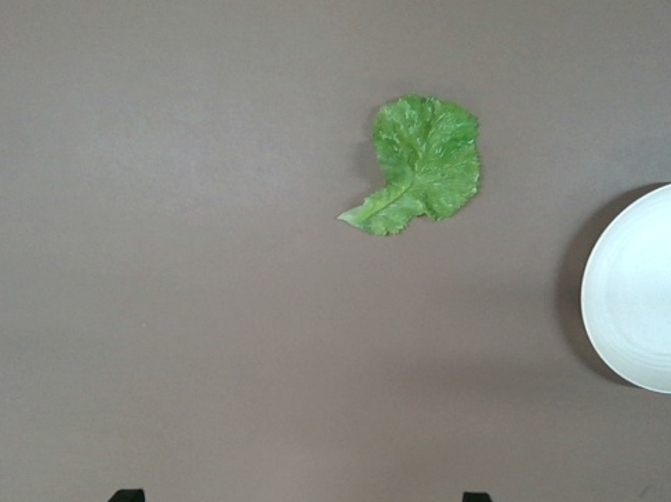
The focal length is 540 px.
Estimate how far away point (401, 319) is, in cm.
60.5
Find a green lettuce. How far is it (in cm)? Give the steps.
Position in the image: (423, 135)
Edges: (397, 231), (445, 102)
Size in the image = sqrt((445 - 397)**2 + (231 - 102)**2) = 138 px
Real size ~ 14.1 cm
Depth = focal length * real size / size in the image = 540 * 14.1 / 138 = 55.2 cm
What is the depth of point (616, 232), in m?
0.555
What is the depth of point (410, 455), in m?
0.637
